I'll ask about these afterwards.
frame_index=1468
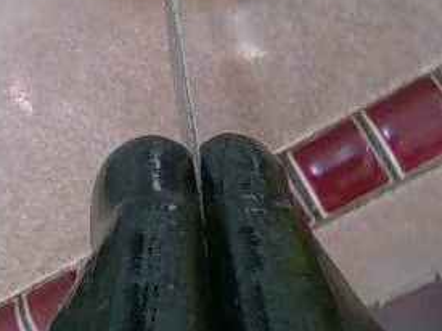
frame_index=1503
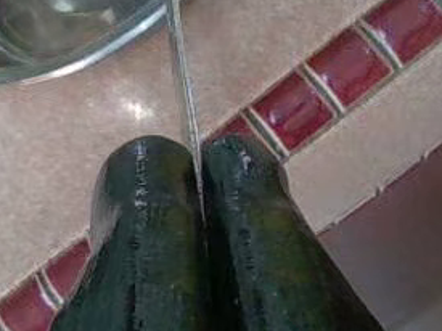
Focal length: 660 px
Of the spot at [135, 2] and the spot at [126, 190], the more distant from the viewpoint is the spot at [135, 2].
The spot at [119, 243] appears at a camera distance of 7 cm.
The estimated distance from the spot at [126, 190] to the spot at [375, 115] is 13 cm.
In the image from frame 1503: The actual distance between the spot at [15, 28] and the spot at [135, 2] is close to 5 cm.
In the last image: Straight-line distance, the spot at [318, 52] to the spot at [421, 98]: 4 cm.
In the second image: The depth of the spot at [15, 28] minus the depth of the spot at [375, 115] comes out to 4 cm.
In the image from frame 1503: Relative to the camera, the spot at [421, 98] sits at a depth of 20 cm.
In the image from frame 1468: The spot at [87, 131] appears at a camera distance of 19 cm.
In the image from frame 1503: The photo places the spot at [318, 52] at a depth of 19 cm.
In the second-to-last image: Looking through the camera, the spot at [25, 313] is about 17 cm away.
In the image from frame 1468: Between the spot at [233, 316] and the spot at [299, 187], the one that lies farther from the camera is the spot at [299, 187].
